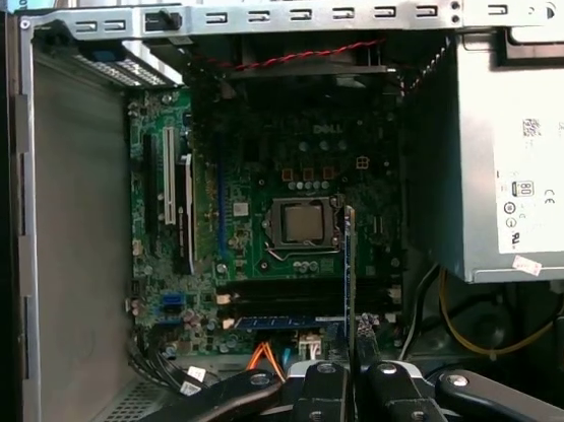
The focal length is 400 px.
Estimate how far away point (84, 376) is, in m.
0.293
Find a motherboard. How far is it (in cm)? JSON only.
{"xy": [245, 186], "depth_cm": 36.4}
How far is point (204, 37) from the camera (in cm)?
21.2
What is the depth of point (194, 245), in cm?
29.1
